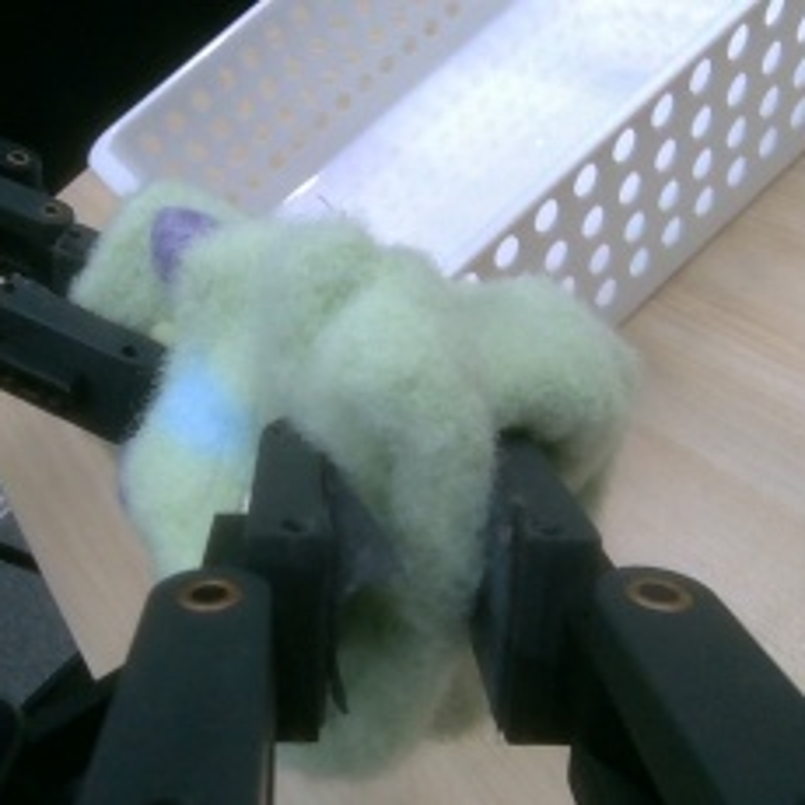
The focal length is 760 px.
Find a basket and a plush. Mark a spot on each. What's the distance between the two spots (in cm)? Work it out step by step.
Basket: at (544, 134), depth ≈ 33.1 cm
Plush: at (320, 330), depth ≈ 9.0 cm
Gap across the image ≈ 15.1 cm
Depth gap = 33.1 - 9.0 = 24.1 cm
Distance = √(gap across the image² + depth gap²) = √(15.1² + 24.1²) = 28.4 cm
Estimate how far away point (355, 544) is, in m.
0.086
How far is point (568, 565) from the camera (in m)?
0.073
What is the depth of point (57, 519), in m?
0.331
